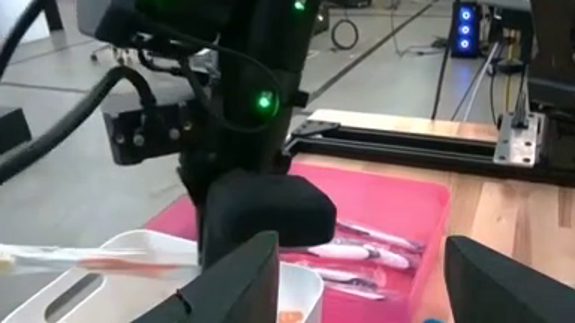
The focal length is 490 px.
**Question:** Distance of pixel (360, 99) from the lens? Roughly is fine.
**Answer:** Roughly 3.37 meters

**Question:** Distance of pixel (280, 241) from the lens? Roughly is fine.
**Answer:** Roughly 0.25 meters

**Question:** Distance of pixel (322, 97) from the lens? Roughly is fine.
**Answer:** Roughly 3.46 meters

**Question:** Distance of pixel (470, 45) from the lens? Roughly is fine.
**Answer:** Roughly 3.81 meters

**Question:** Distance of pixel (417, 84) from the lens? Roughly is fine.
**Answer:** Roughly 3.55 meters

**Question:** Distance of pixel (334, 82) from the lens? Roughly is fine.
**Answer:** Roughly 3.73 meters

